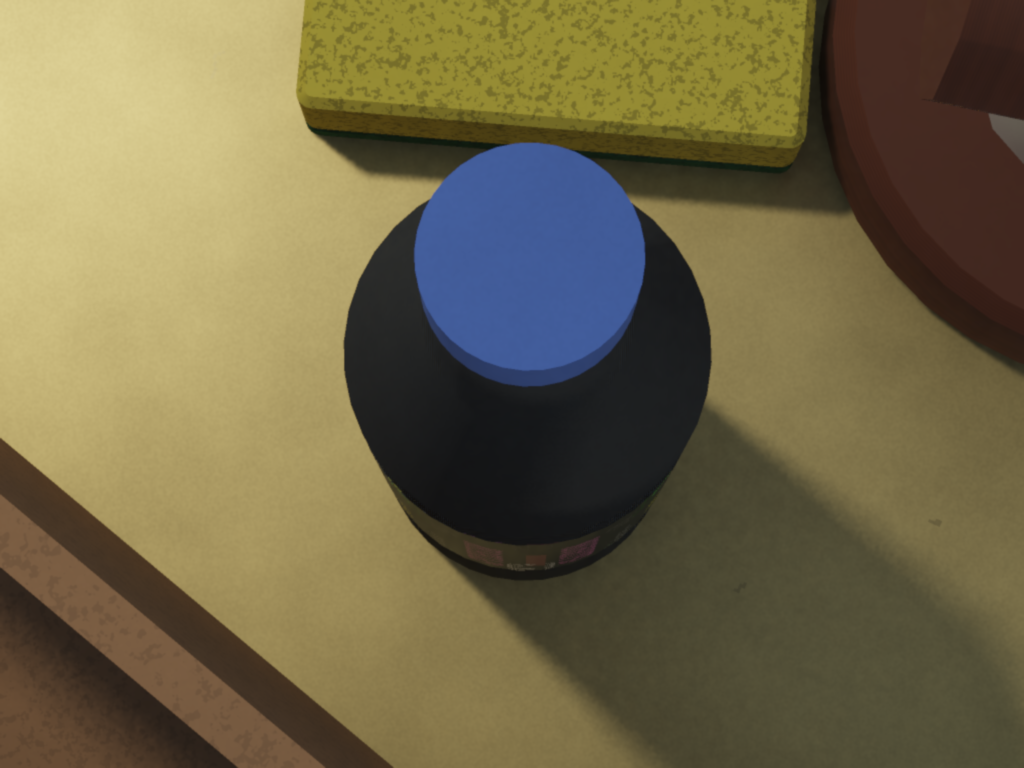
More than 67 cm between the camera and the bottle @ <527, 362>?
No.
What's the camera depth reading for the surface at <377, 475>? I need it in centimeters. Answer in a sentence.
Seen from the camera, the surface at <377, 475> lies at a depth of 59.3 cm.
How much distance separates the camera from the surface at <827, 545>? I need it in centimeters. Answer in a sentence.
The estimated depth of the surface at <827, 545> from the camera is 59.1 cm.
